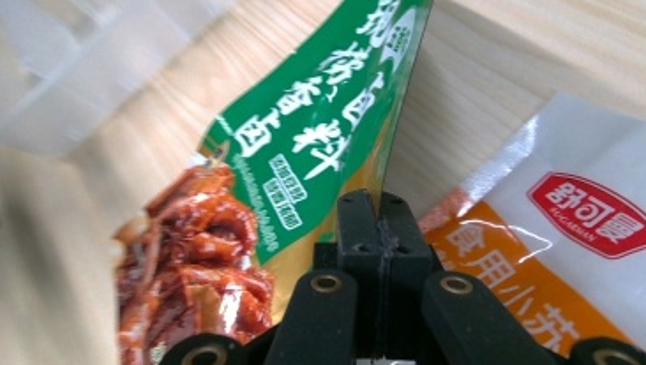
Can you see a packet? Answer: Yes.
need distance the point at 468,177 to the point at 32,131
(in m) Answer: 0.271 m.
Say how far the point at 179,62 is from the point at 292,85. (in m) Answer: 0.129 m.
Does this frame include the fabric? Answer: No.
